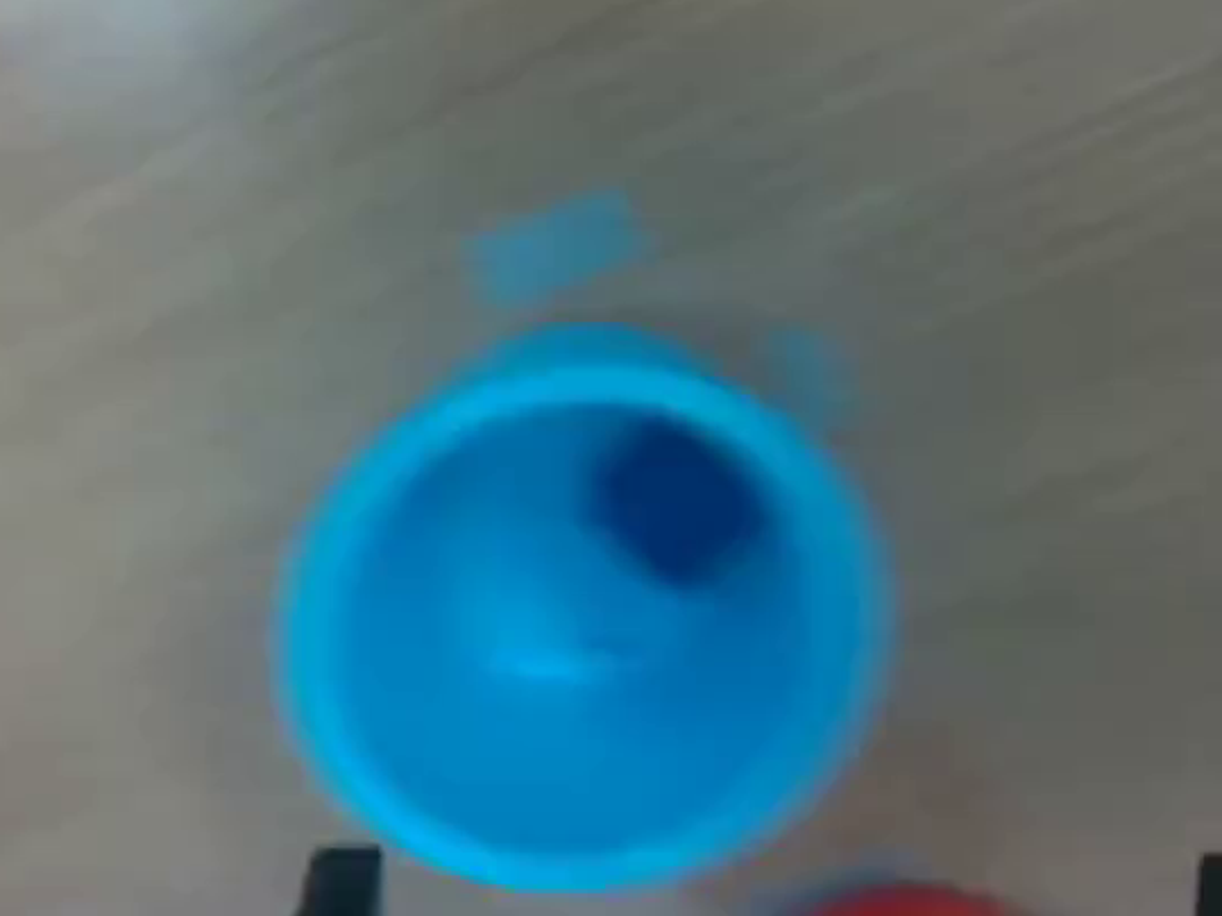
For the blue cup at column 583, row 633, the width is 0.106 m.
The range from the camera to the blue cup at column 583, row 633 is 0.313 m.
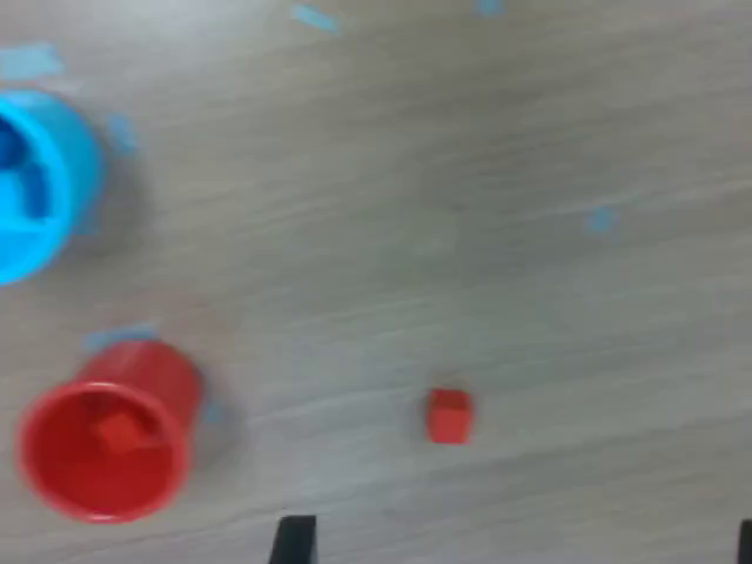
For the red cube at column 450, row 414, the width is 0.031 m.
The range from the camera to the red cube at column 450, row 414 is 0.458 m.
